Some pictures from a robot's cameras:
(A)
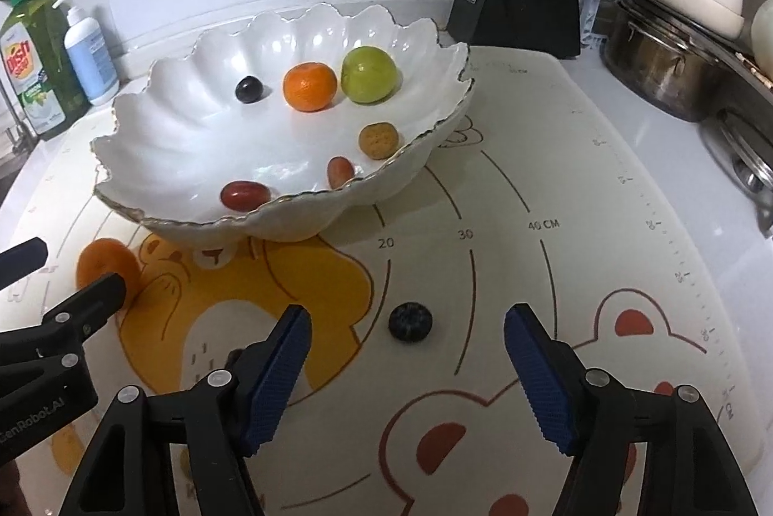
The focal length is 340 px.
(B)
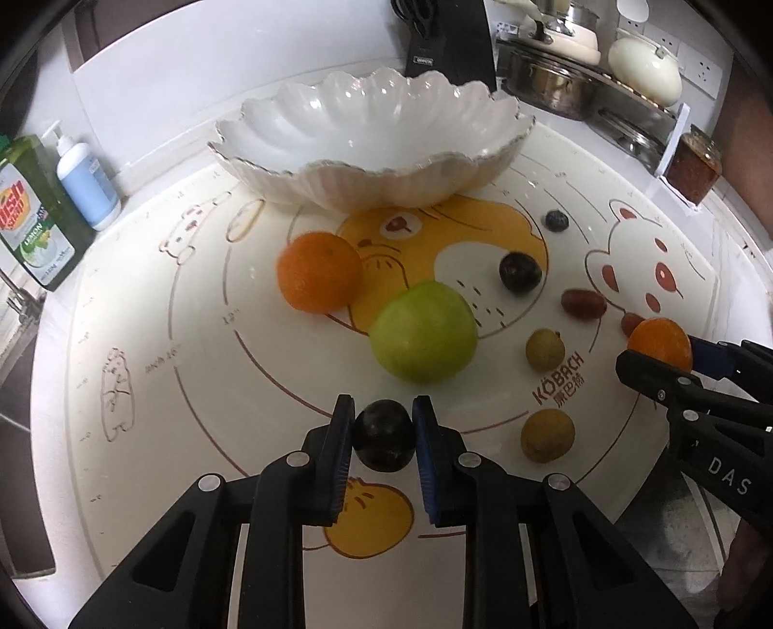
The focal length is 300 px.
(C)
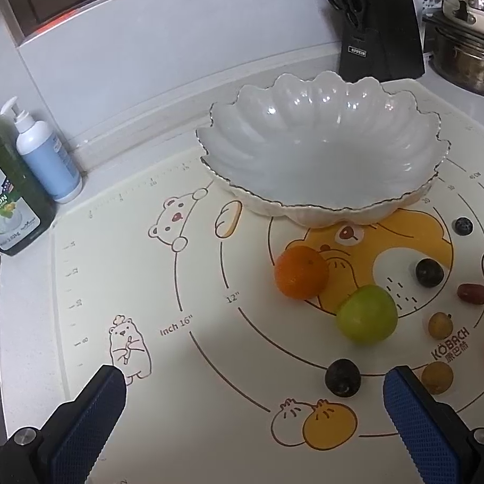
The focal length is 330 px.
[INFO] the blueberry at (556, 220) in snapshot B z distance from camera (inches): 8
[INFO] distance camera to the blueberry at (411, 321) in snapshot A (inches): 6
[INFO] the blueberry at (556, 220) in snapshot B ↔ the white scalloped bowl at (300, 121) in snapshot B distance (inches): 11
